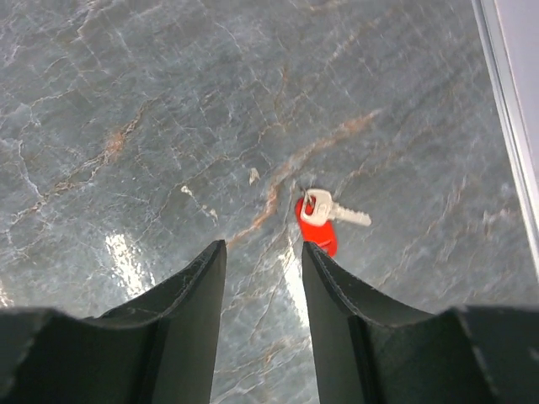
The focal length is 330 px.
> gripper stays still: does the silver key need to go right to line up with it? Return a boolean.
false
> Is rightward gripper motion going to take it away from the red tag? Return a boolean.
false
